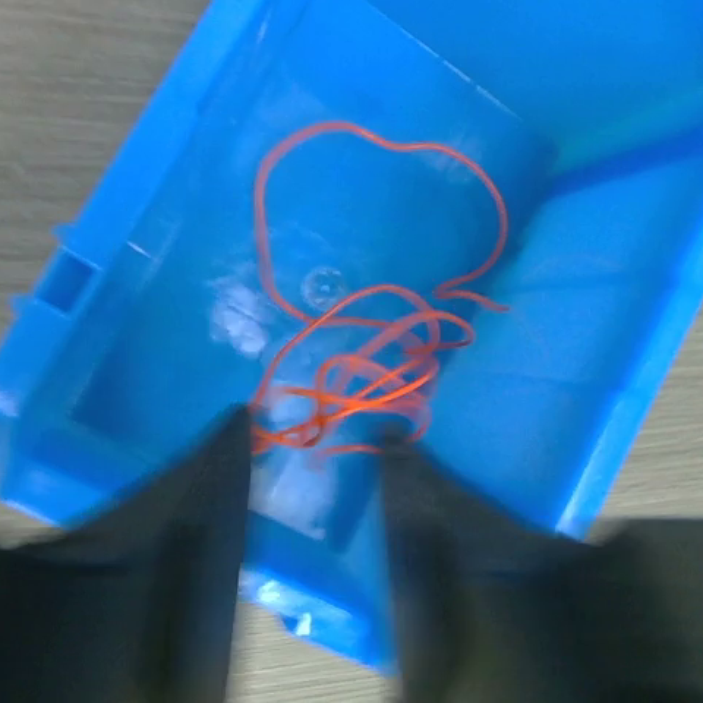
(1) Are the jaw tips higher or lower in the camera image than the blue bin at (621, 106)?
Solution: lower
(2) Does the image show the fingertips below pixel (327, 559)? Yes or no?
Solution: no
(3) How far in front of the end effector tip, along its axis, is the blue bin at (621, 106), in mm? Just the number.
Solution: 140
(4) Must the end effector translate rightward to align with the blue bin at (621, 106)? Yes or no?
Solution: yes
